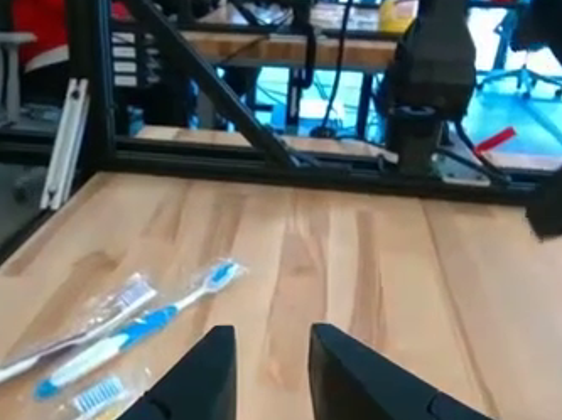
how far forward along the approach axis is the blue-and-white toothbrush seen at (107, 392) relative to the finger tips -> About 18.1cm.
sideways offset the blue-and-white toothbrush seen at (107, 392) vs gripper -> Left by 8.3cm.
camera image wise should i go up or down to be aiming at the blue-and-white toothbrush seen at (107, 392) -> Down.
